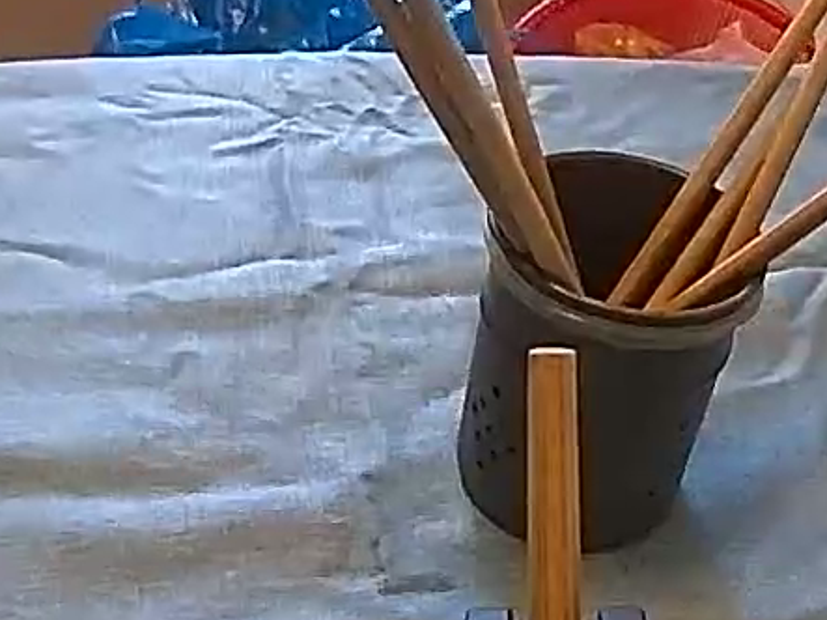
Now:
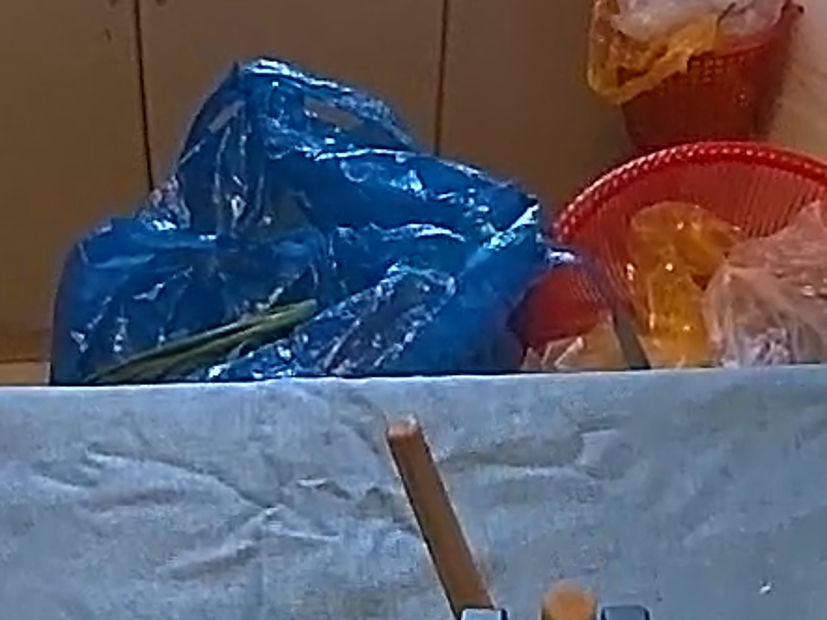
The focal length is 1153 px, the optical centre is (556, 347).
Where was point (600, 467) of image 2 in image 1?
[547, 107]
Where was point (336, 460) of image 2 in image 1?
[341, 96]
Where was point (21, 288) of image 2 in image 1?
hidden
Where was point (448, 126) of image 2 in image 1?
hidden
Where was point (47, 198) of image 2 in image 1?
hidden
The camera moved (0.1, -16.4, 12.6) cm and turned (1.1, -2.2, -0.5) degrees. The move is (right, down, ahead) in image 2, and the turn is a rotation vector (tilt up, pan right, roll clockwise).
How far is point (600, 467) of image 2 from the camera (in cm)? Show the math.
Same point in image 1: (547, 107)
Lens distortion: small
Without the rotation = (547, 107) rotated by (-1.1, 2.2, 0.5) degrees = (593, 130)
Shift in y = 130 - 467 = -337 px
Pixels from centre = 130 - 347 = -217 px
Depth = (focal length * move down - pixels from centre * move ahead) / shift = (1153 * (-16.4) - (-217) * 12.6) / (-337) = (-18909.2 - (-2734.2)) / (-337) = -16175 / (-337) = 48.0 cm
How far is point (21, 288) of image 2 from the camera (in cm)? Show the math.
Same point in image 1: hidden, so can't triangulate
Depth: about 140.7 cm
